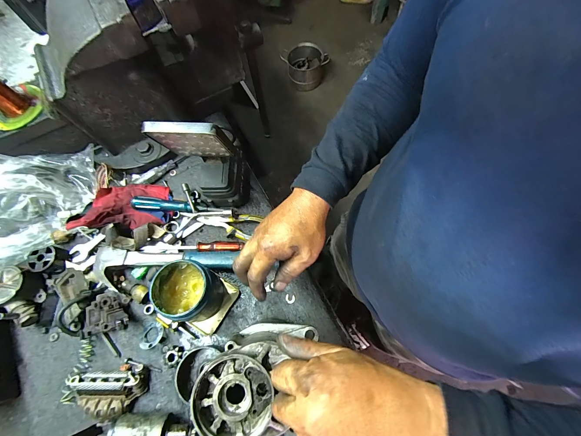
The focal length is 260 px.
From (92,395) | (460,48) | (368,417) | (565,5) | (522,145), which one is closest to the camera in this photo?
(565,5)

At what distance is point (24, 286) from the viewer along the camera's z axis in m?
0.47

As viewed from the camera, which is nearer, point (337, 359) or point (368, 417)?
point (368, 417)

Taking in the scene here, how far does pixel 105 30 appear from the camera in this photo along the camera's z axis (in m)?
0.35

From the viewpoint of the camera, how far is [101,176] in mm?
545

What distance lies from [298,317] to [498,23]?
1.472 feet

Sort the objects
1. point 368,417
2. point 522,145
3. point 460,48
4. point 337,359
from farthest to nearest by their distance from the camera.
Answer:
point 337,359 > point 368,417 > point 460,48 > point 522,145

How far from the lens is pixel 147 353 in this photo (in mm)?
453

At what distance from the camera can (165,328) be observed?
462mm

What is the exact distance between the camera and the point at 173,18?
38.0 centimetres

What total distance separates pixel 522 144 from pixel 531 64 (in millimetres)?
42

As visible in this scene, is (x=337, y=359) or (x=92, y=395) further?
(x=92, y=395)

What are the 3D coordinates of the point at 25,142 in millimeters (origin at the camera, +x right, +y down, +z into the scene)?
(-480, -138, 472)

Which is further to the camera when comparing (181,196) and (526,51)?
(181,196)

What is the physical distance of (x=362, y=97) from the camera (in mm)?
348

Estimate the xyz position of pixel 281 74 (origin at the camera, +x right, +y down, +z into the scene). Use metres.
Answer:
(-0.063, -1.010, 1.836)

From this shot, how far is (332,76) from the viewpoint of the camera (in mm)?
1741

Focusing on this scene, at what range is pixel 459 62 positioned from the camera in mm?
174

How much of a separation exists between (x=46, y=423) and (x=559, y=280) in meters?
0.68

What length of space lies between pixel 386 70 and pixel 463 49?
0.568ft

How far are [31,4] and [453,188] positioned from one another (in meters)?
0.99

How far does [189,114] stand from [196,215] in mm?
239

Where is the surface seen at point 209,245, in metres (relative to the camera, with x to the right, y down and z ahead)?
(-0.156, 0.053, 0.503)
